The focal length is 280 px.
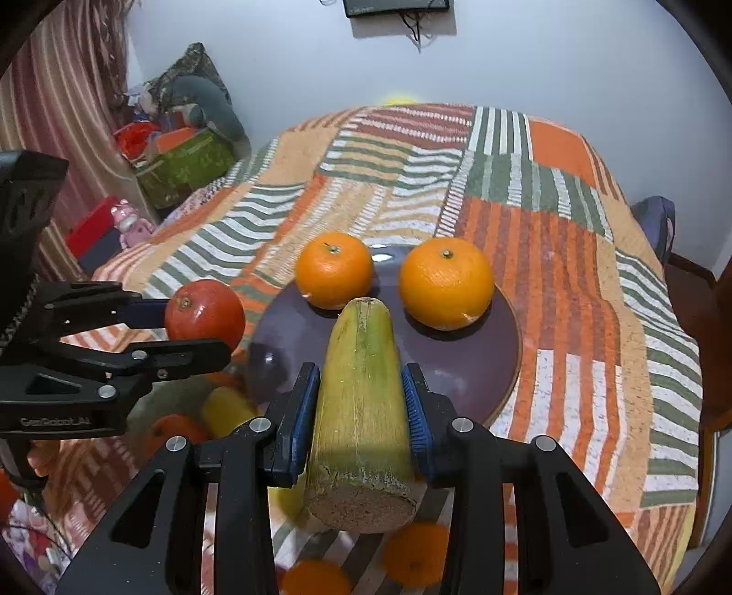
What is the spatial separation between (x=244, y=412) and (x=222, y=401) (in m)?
0.02

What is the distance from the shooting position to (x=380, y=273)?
23.6 centimetres

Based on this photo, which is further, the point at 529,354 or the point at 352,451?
the point at 529,354

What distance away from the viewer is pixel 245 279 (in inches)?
10.70

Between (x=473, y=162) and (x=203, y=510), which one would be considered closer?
(x=203, y=510)

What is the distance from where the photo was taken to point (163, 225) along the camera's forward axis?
2.765 feet

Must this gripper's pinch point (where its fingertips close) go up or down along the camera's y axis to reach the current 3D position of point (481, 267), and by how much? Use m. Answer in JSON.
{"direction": "up", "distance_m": 0.060}

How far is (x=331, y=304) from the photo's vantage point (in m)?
0.21

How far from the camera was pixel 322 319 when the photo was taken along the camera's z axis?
22.4 cm

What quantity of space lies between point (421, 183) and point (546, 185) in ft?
0.55

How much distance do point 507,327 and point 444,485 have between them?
0.14 meters

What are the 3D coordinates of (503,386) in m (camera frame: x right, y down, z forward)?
(0.084, 0.048, 0.144)

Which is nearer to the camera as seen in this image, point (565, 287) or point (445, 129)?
point (565, 287)

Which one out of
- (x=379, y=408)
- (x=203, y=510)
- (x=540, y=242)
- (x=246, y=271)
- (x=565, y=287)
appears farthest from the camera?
(x=246, y=271)

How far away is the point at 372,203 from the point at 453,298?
0.700ft

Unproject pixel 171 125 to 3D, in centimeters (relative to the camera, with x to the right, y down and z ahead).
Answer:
(-95.3, -90.9, 99.4)

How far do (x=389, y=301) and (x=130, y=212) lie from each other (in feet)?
3.13

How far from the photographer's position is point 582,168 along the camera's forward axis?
300mm

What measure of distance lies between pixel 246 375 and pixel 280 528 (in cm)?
10.6

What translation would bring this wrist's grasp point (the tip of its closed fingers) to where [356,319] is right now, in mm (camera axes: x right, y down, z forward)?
(-2, -29, 6)

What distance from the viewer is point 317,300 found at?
0.21 metres

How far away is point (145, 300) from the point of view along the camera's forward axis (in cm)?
13.5

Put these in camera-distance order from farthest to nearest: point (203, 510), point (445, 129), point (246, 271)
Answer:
1. point (445, 129)
2. point (246, 271)
3. point (203, 510)

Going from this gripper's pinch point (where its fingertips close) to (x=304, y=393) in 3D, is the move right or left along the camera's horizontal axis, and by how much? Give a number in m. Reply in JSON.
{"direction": "left", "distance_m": 0.020}

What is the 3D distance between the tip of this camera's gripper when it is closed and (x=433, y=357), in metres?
0.07

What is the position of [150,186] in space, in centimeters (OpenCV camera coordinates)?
(-114.9, -64.4, 115.1)

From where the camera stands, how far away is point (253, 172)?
17.24 inches
